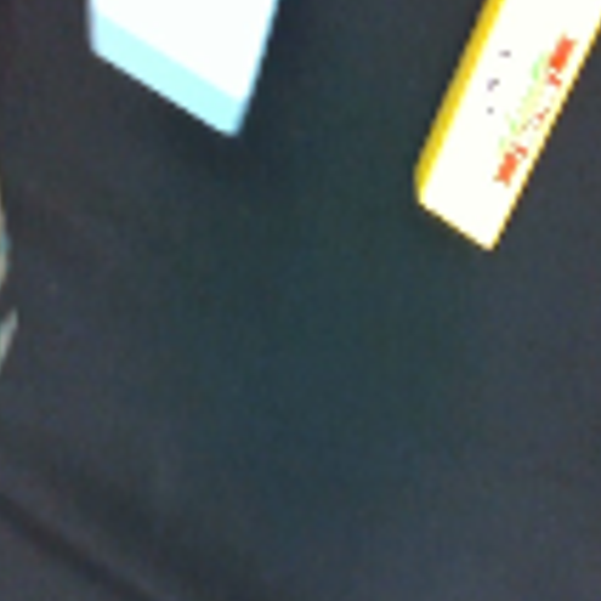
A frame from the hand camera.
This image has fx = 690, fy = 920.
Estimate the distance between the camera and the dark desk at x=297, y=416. 333 mm
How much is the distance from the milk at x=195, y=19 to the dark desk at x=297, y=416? 167 mm
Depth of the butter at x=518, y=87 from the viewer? 260 mm
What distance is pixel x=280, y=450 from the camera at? 340 mm
